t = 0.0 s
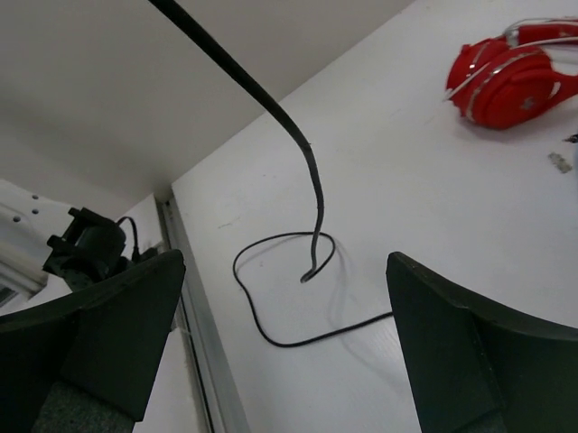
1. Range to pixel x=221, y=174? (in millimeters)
668
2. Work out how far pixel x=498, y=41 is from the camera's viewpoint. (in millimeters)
394
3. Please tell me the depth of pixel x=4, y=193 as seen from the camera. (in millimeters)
382
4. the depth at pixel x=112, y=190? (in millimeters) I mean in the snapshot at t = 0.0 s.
710
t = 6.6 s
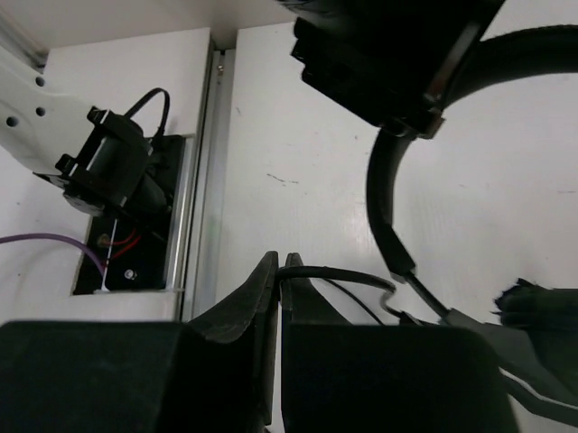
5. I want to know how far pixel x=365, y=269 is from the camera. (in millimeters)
364
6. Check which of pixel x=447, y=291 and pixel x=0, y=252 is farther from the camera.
pixel x=0, y=252
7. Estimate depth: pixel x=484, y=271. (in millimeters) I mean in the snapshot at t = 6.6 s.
346
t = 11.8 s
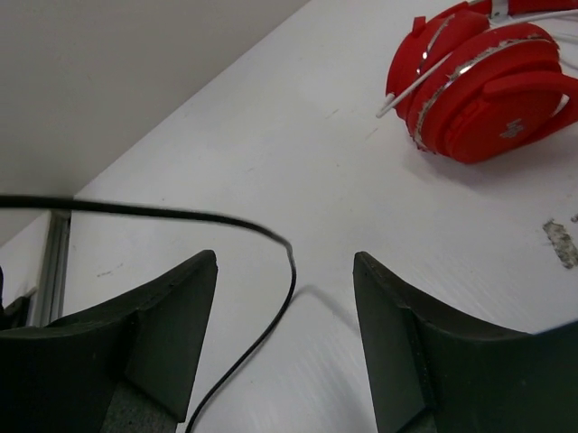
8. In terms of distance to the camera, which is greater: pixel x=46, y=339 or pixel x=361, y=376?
pixel x=361, y=376
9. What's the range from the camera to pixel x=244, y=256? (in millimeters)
307
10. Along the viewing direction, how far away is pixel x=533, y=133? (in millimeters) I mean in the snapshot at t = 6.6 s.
395
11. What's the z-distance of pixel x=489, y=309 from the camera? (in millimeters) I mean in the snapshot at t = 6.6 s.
332
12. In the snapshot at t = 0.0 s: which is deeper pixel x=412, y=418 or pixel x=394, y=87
pixel x=394, y=87
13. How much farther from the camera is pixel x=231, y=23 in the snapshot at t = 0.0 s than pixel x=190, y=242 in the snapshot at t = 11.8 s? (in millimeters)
304
